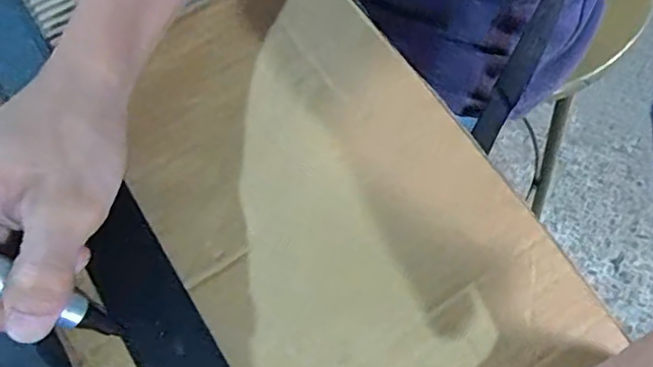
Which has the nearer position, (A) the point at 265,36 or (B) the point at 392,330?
(B) the point at 392,330

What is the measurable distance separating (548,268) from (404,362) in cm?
8.1

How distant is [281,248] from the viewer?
0.280m

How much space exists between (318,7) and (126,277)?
0.176 m

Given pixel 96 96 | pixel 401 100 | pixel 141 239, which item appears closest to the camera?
pixel 96 96

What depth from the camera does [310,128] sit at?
30.5 centimetres

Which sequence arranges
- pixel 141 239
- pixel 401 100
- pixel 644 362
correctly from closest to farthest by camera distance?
pixel 644 362
pixel 141 239
pixel 401 100

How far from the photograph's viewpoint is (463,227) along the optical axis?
11.09 inches

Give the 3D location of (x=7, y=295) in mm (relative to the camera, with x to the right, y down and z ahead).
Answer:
(-112, 40, 209)

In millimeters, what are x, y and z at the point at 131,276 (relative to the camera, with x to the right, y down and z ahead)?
(-89, 43, 271)

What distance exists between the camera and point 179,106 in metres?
0.308

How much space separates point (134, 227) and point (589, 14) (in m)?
0.348

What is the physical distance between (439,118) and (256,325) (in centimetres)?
13.9

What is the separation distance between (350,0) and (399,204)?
122 millimetres

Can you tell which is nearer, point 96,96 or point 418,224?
point 96,96

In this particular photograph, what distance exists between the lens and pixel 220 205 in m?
0.288

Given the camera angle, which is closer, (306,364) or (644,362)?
(644,362)

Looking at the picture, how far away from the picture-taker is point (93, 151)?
0.238 meters

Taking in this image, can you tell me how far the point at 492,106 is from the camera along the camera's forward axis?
429 mm

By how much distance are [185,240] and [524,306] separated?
0.525 feet

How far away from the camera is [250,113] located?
308 millimetres

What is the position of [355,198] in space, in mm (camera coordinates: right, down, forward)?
(15, 8, 291)

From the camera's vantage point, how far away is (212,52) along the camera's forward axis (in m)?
0.322
